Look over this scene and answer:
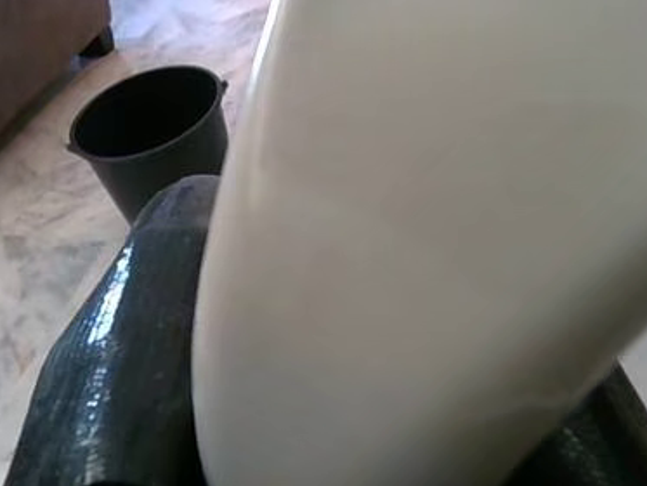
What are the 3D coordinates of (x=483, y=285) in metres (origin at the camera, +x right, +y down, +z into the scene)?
(0.015, 0.004, 0.068)

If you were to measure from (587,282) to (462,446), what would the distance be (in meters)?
0.021

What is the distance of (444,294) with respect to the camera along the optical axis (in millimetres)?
68

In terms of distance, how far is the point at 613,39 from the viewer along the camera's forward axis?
2.47 inches

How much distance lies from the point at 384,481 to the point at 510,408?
0.015 meters

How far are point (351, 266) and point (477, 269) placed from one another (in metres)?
0.012

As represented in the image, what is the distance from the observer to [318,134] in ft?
0.234

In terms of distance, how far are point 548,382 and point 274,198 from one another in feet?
0.106

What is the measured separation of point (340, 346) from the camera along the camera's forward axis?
0.072 metres

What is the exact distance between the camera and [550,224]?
0.066 metres

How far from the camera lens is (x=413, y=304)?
6.9 cm

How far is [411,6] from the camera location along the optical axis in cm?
6.8

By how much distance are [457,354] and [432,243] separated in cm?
1.1

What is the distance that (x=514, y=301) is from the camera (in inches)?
2.66

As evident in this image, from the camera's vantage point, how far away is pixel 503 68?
6.5 centimetres

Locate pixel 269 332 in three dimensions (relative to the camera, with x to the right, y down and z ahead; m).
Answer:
(-0.006, 0.009, 0.074)

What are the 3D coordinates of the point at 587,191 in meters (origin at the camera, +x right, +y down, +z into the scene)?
(0.023, -0.005, 0.065)

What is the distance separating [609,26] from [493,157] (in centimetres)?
1.4
